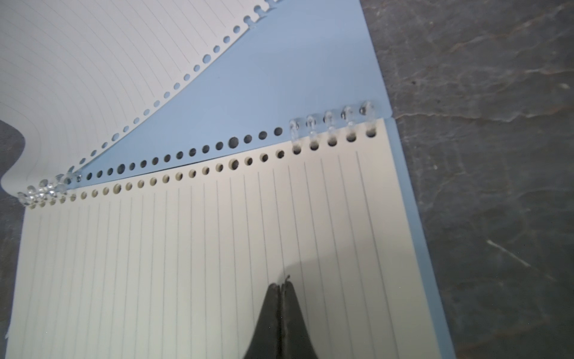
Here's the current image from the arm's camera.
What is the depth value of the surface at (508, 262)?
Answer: The surface at (508, 262) sits about 8.0 cm away.
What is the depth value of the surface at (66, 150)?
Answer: The surface at (66, 150) sits about 14.9 cm away.
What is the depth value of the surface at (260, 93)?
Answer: The surface at (260, 93) sits about 12.0 cm away.
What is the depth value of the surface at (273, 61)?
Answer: The surface at (273, 61) sits about 12.3 cm away.
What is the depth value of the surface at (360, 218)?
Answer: The surface at (360, 218) sits about 9.4 cm away.
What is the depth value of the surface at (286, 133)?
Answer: The surface at (286, 133) sits about 11.1 cm away.
